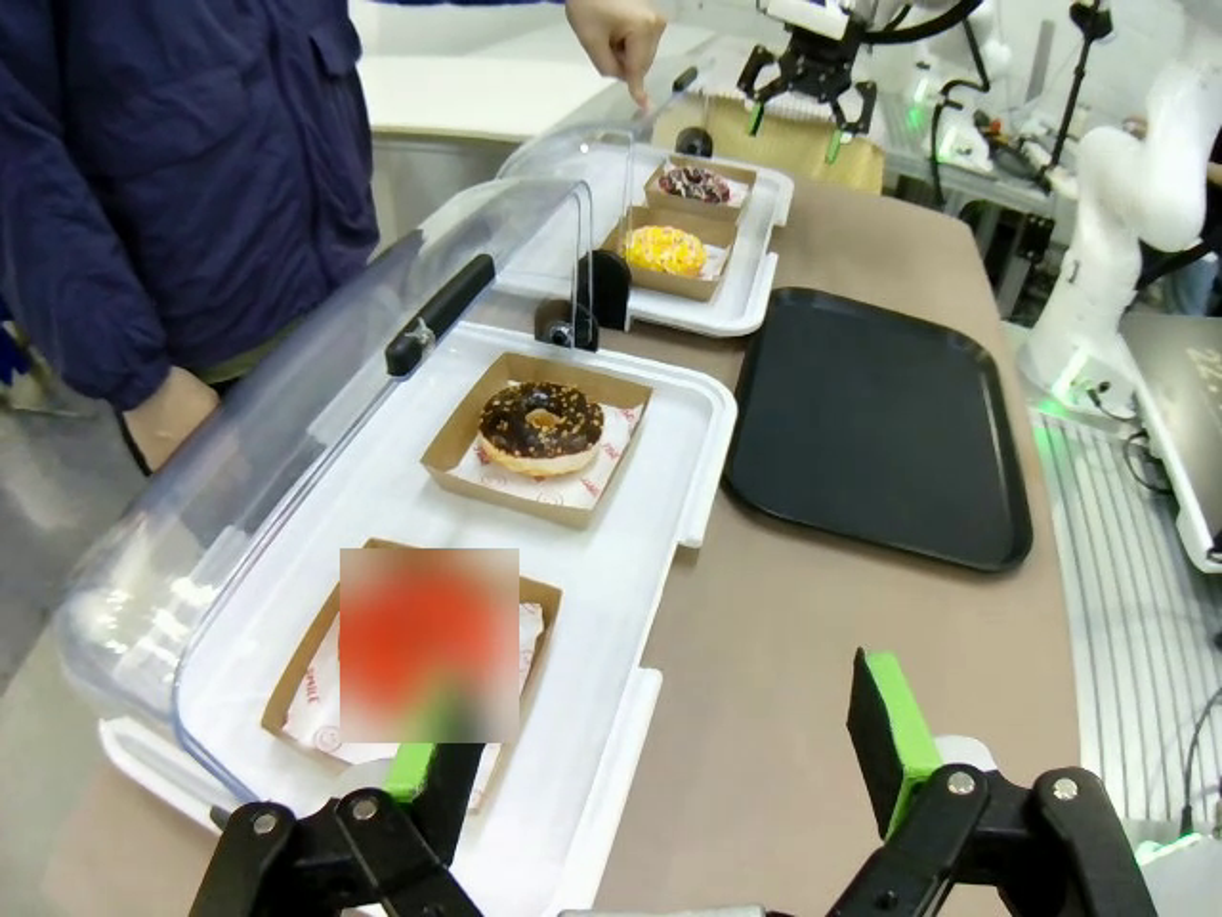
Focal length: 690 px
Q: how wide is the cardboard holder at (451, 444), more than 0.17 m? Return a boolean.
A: false
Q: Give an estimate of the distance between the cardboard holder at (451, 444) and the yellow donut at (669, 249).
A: 0.345 m
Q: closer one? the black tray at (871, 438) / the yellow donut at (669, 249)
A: the black tray
